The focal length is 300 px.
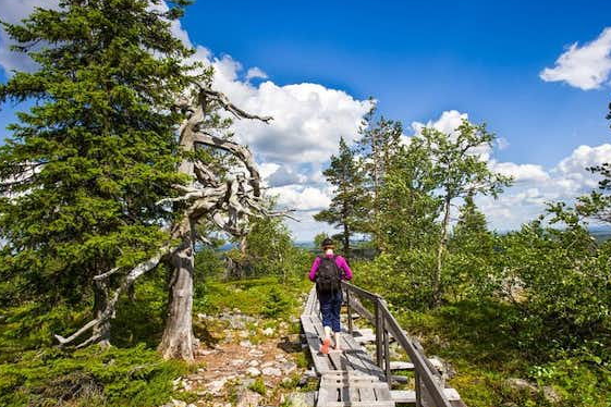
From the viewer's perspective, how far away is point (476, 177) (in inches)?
434

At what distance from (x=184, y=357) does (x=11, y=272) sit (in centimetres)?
429

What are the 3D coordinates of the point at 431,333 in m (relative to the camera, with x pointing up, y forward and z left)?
(-4.64, 10.64, -4.52)

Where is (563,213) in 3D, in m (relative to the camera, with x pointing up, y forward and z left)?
(-0.25, 7.14, -6.30)

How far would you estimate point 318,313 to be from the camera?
11.6m

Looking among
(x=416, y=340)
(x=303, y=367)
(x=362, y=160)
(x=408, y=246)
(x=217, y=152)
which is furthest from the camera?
(x=362, y=160)

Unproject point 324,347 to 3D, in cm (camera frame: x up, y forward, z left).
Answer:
(-339, 709, -45)

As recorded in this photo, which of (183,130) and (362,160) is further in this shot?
(362,160)

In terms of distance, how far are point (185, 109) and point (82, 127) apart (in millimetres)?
3295

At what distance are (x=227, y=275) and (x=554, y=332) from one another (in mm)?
29878

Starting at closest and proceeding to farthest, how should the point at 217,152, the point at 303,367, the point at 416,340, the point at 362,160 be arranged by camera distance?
1. the point at 303,367
2. the point at 416,340
3. the point at 217,152
4. the point at 362,160

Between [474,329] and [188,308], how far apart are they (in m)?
9.53

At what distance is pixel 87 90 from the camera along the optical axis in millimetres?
6338

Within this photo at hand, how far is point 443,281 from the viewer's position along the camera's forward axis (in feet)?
39.2

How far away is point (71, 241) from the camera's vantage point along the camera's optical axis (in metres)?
6.35

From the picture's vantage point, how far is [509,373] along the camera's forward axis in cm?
782

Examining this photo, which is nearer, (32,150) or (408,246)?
(32,150)

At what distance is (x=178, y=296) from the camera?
8.46m

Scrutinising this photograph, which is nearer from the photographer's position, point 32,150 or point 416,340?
point 32,150

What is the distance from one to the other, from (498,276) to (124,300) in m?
13.5

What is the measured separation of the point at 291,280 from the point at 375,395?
18.3 meters

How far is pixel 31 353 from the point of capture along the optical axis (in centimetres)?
580

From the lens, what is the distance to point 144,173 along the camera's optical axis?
253 inches
